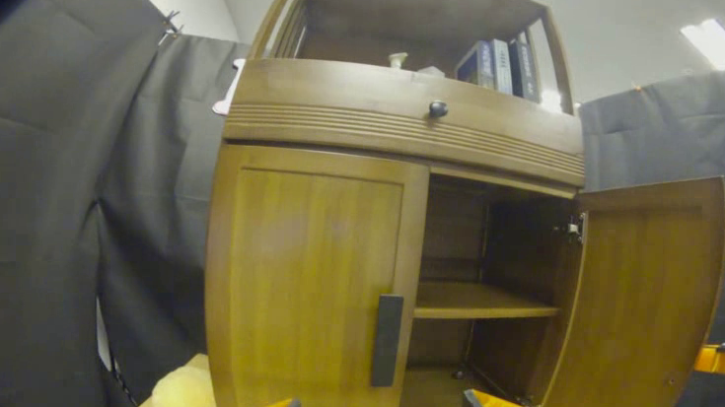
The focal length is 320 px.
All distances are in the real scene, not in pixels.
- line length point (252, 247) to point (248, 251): 0.6 cm
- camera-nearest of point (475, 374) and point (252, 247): point (252, 247)
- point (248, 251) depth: 28.7 cm
